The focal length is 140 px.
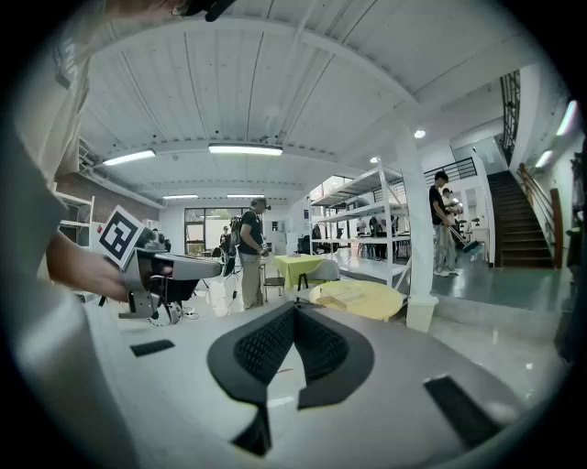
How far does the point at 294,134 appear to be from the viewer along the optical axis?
84.29 inches

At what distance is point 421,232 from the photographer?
131.8cm

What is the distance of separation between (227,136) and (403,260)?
5035mm

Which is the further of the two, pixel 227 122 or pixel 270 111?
pixel 227 122

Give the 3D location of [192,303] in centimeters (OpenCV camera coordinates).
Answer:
(-178.6, 129.9, 192.4)

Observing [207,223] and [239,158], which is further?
[207,223]

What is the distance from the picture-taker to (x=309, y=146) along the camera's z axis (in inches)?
98.86

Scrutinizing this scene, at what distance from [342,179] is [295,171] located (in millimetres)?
5105

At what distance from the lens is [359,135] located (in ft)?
6.972

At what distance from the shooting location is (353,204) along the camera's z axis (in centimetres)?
206.4

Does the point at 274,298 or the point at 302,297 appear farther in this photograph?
the point at 274,298

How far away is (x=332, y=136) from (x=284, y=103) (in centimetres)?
109.7

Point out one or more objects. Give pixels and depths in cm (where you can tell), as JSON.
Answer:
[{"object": "container", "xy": [341, 298]}, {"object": "table", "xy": [361, 298], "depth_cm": 75.1}]

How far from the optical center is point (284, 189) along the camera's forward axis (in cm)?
445.5

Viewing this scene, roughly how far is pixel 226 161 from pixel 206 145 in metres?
0.833

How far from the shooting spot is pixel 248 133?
79.11 inches

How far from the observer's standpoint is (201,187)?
3.599m

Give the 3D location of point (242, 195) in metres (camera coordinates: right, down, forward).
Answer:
(-1.695, -1.117, 4.313)
